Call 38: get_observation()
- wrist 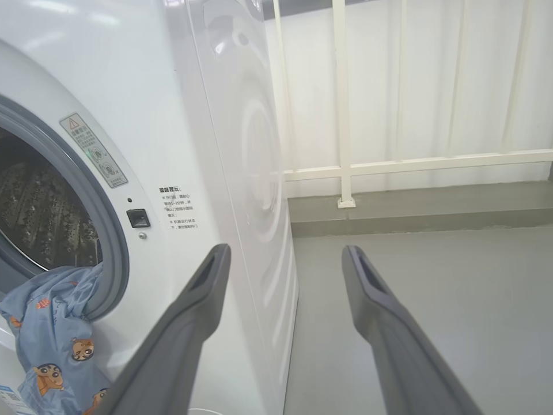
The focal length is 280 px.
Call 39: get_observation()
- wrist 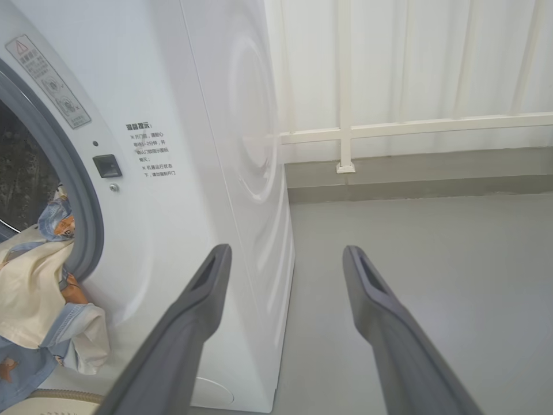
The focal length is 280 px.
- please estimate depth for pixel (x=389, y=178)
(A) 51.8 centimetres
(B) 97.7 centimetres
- B
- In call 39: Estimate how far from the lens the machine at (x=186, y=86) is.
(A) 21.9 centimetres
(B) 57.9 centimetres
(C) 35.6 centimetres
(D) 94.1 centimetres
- A
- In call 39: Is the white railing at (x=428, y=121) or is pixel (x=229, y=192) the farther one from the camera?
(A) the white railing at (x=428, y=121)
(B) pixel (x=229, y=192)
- A
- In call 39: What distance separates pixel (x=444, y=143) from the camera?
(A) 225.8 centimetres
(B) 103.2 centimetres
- B
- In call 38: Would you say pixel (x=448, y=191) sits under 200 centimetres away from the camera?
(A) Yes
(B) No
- A
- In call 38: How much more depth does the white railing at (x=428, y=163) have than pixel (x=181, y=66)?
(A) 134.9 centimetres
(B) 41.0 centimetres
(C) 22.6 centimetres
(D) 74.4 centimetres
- D
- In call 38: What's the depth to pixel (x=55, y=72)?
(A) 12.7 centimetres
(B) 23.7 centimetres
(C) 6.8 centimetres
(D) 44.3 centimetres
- B
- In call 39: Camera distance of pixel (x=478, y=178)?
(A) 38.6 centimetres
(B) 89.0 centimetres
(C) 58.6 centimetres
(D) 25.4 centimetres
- B
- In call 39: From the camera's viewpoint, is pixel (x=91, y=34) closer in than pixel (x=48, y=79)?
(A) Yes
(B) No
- A
